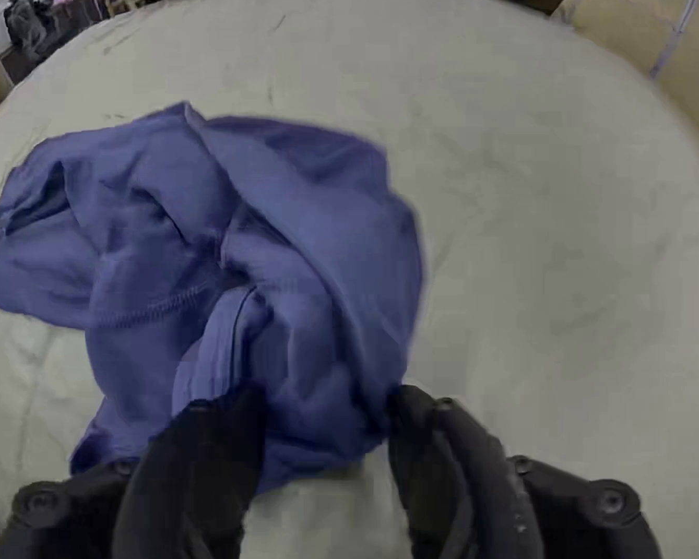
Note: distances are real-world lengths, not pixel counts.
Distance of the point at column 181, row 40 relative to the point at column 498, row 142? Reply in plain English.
Taking depth into account, the point at column 498, row 142 and the point at column 181, row 40 are 401 millimetres apart.
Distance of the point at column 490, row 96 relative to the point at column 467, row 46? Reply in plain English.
Taking depth into account, the point at column 467, row 46 and the point at column 490, row 96 are 102 millimetres apart.
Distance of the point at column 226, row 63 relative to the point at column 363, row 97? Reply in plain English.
Taking depth into account, the point at column 363, row 97 and the point at column 226, row 63 are 152 millimetres apart.
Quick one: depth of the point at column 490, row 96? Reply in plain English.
From where the picture was taken, the point at column 490, row 96 is about 181 millimetres away.
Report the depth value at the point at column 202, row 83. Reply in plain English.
From the viewpoint of this photo, the point at column 202, row 83 is 200 millimetres away.
